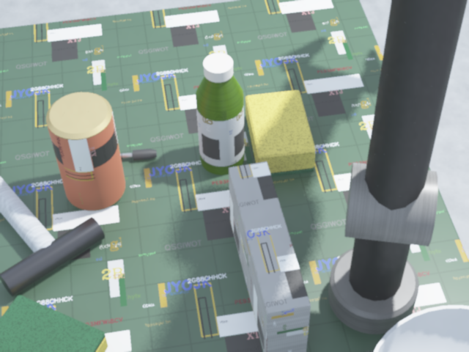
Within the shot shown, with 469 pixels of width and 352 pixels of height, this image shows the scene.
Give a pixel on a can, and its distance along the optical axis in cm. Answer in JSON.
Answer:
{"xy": [86, 150], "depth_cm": 82.5}

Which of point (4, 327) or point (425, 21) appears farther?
point (4, 327)

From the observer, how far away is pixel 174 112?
99.8cm

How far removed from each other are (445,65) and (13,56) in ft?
2.159

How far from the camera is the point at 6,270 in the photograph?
32.50 inches

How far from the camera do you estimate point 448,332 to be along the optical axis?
2.500 feet

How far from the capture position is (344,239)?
2.863ft

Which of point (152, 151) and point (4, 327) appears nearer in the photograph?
point (4, 327)

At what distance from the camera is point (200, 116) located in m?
0.876

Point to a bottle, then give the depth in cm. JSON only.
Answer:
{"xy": [220, 116], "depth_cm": 86.1}

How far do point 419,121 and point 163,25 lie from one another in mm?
569

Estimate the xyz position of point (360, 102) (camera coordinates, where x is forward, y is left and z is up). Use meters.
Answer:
(1.004, -0.153, 0.089)

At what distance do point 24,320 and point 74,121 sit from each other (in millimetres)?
198

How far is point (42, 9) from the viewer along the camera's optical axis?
246.9 cm

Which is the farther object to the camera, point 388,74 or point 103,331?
point 103,331

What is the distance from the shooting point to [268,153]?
90.4cm

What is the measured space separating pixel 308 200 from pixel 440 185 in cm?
117.3

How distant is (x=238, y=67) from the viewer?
1047 mm

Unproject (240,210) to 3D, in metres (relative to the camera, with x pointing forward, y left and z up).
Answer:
(0.787, -0.006, -0.033)
